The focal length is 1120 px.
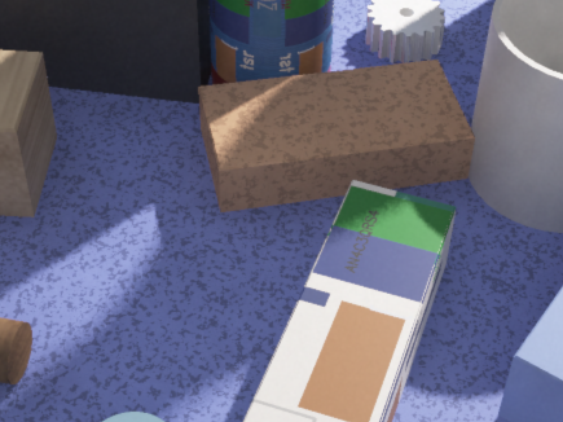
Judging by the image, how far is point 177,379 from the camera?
45.3 cm

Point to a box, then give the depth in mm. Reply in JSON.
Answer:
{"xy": [333, 133], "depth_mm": 514}

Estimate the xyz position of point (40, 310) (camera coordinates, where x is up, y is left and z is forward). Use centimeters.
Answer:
(-4.1, 10.1, 47.7)

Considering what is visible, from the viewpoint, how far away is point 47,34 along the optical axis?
0.55 m

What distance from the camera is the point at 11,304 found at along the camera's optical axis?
18.83 inches

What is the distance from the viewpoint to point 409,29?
0.59 meters

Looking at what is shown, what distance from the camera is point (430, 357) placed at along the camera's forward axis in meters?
0.46

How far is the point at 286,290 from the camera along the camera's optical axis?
19.12 inches

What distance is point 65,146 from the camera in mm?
546

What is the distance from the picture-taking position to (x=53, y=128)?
54.1 centimetres

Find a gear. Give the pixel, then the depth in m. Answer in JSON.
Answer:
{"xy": [404, 26], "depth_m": 0.587}

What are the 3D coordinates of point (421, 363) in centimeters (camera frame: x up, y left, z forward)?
(-6.2, -5.7, 46.0)
